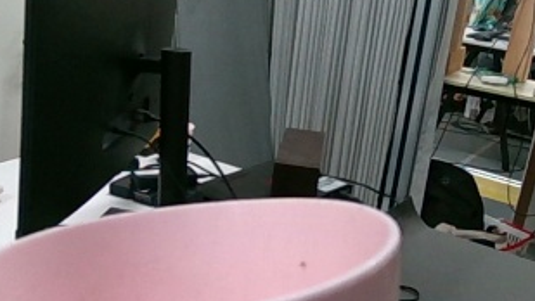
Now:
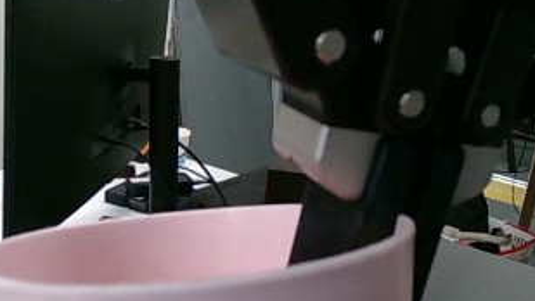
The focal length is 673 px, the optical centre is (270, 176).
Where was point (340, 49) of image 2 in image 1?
moved
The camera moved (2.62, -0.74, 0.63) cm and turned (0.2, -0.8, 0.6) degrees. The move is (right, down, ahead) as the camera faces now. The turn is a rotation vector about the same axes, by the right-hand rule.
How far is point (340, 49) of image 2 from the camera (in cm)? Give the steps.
Match in image 1: it moved, so can't triangulate
Depth ≈ 12.3 cm
